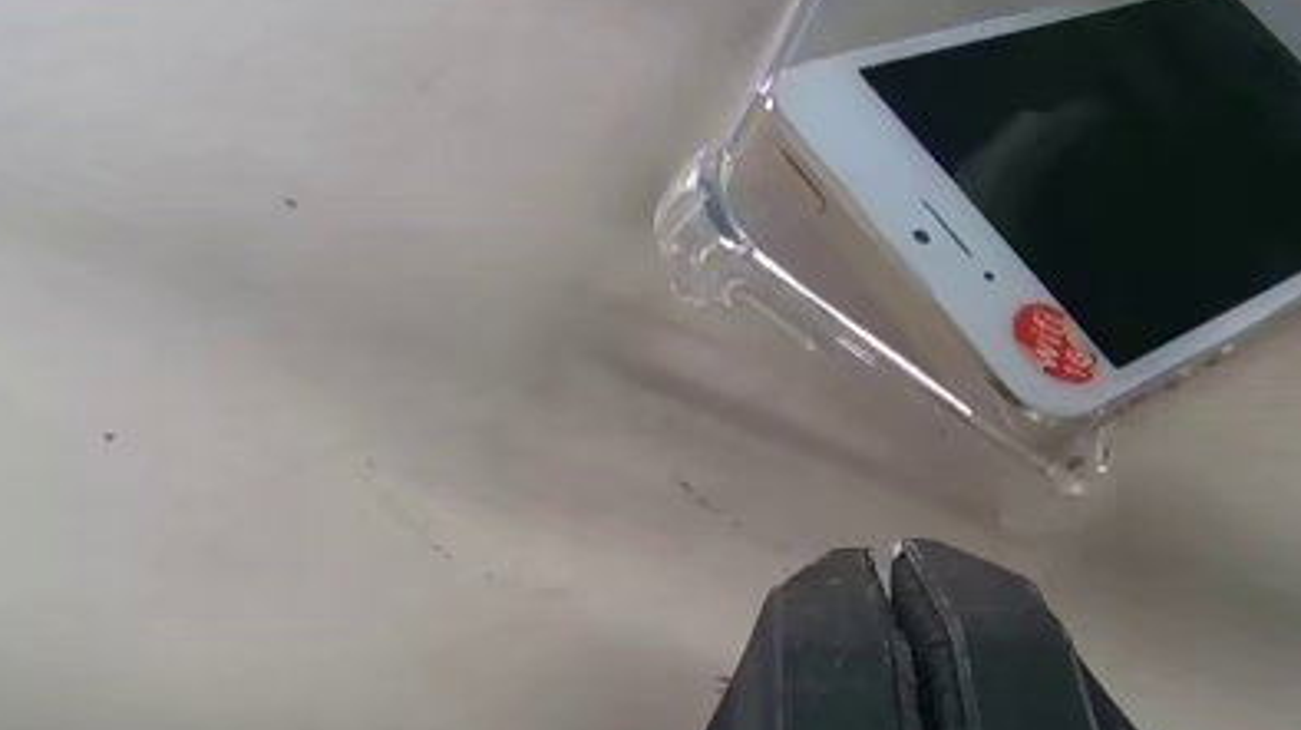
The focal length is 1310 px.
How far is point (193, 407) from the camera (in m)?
0.13
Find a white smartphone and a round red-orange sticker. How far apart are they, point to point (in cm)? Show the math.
White smartphone: at (1061, 246), depth ≈ 15.9 cm
Round red-orange sticker: at (1048, 338), depth ≈ 15.0 cm
Difference in the image plane ≈ 1.3 cm
Depth difference = 15.9 - 15.0 = 0.9 cm
Distance = sqrt(difference in the image plane^2 + depth difference^2) = sqrt(1.3^2 + 0.9^2) = 1.6 cm
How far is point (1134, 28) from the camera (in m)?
0.19
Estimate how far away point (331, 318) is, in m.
0.14
